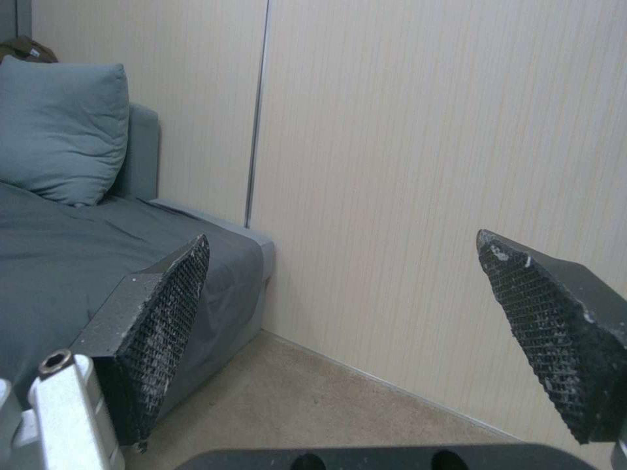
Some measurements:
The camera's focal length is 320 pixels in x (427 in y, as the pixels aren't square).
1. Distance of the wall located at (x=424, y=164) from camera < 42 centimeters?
no
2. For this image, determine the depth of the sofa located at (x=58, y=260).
66.5 centimeters
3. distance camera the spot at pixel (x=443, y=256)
97.5 centimeters
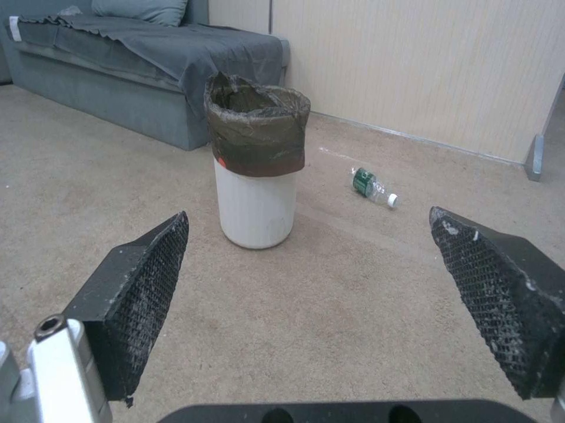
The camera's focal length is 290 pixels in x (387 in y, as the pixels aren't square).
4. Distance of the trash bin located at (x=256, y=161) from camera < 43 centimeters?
no
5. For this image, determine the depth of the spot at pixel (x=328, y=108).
161.2 centimeters
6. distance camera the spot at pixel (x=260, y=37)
141.9 centimeters
